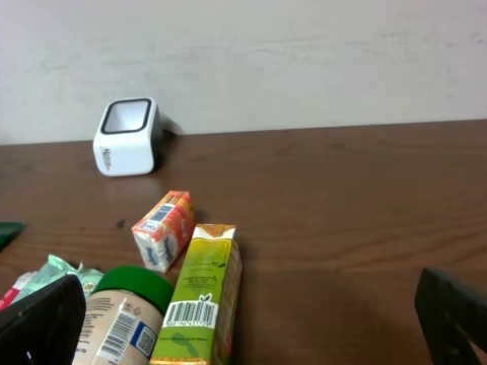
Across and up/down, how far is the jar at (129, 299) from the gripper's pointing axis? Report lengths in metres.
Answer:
Left by 0.079 metres; down by 0.095 metres.
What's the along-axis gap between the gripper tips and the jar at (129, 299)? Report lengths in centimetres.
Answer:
About 9.7 centimetres.
